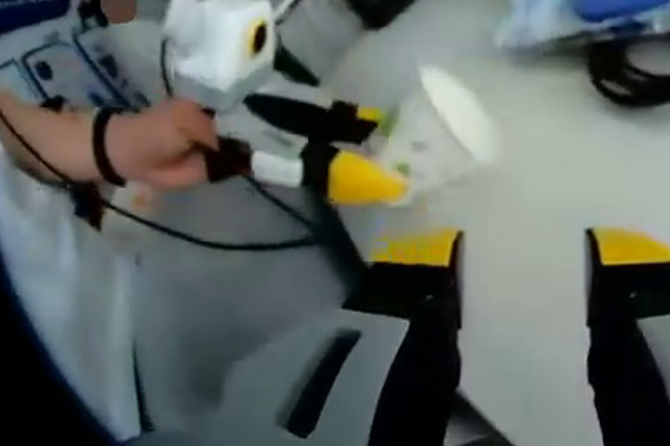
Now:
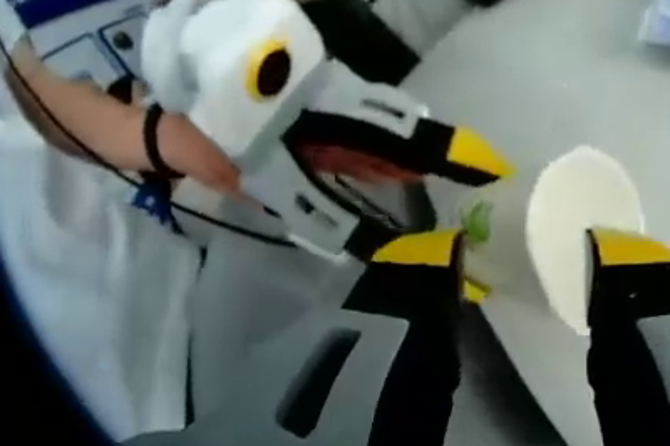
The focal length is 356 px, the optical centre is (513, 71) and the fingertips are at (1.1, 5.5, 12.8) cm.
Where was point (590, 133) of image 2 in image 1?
[460, 128]
